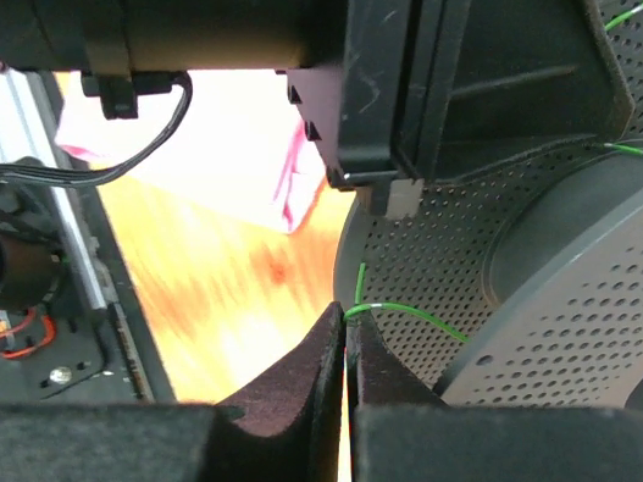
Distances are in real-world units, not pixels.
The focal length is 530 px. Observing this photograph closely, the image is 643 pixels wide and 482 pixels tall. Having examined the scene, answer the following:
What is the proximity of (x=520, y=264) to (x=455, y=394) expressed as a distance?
3.20 inches

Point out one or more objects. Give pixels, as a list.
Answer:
- green cable [430, 317]

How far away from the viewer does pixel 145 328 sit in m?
0.442

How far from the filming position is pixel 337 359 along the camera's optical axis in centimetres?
10.7

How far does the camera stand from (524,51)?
0.122 m

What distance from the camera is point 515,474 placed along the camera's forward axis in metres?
0.030

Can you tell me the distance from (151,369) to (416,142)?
384 millimetres

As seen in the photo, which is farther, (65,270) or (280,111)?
(65,270)

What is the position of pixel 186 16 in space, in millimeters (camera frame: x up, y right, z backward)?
(37, -22, -89)

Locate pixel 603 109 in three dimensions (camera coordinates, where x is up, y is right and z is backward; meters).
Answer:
(0.037, 0.079, -0.141)

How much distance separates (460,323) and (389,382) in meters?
0.119

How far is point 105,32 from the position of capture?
87 millimetres

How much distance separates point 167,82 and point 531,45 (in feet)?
0.274

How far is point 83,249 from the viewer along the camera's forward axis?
0.459m

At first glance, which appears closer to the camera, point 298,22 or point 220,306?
point 298,22

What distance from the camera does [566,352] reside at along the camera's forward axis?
112 millimetres

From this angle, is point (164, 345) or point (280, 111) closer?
point (280, 111)

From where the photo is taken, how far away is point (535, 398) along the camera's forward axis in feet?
0.398
